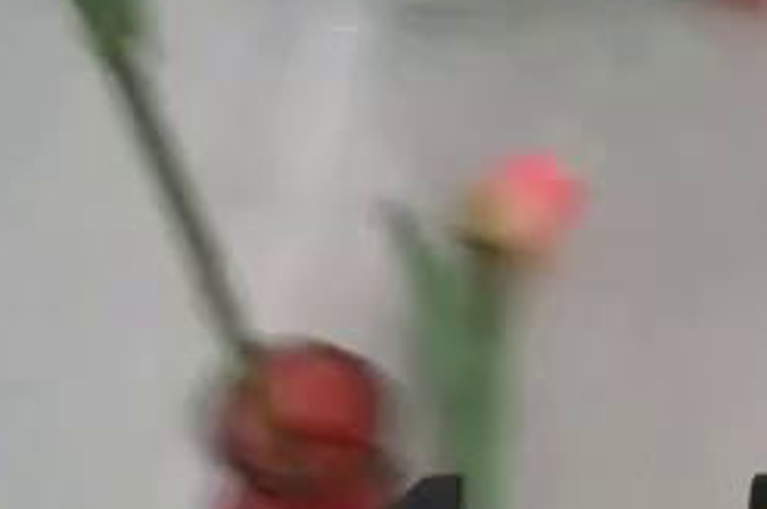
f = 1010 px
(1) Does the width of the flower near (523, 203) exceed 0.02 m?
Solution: yes
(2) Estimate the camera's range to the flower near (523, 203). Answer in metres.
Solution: 0.357 m
